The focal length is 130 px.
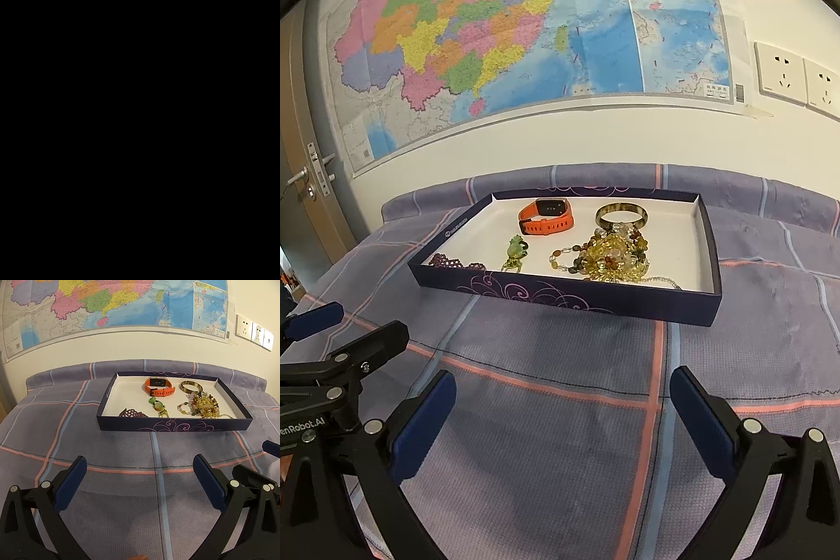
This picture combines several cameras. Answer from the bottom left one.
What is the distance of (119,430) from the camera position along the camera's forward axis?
0.714ft

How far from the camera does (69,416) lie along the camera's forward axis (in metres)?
0.24

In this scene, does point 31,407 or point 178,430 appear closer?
point 178,430

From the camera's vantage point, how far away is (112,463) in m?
0.17

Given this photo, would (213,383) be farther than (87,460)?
Yes

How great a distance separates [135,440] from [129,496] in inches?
3.48

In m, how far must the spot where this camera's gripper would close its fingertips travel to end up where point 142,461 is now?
0.05

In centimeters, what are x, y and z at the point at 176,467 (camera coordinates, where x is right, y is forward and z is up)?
(4.9, 16.7, -6.4)

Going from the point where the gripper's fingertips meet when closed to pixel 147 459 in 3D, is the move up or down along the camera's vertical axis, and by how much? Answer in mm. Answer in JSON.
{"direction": "down", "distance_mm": 21}

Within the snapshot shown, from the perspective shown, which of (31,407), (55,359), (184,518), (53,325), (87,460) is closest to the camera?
(184,518)

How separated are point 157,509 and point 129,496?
36mm

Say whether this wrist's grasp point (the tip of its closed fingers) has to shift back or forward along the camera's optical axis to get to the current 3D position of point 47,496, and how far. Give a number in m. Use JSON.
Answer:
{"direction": "back", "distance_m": 0.079}

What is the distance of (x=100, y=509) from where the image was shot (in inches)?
4.79

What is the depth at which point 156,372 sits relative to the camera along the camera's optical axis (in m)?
0.33

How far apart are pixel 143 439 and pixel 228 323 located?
47.9 centimetres

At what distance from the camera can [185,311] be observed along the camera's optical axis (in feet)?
0.92

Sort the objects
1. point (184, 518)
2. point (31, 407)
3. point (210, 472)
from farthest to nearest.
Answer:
point (31, 407) → point (184, 518) → point (210, 472)

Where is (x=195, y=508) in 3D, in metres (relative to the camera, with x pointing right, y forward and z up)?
(0.066, 0.121, -0.105)

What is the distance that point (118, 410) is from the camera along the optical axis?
0.25m

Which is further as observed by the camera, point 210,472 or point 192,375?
point 192,375

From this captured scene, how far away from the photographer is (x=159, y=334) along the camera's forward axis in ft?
1.11

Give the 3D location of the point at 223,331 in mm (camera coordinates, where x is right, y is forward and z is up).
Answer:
(286, 309, 302)

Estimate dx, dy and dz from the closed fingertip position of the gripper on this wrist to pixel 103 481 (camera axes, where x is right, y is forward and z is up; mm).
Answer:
(-45, 20, -44)

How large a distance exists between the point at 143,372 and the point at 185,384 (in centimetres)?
12.1

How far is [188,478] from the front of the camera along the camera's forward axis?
0.15 meters

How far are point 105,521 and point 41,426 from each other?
0.714 feet

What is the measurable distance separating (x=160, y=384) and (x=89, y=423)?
0.20 metres
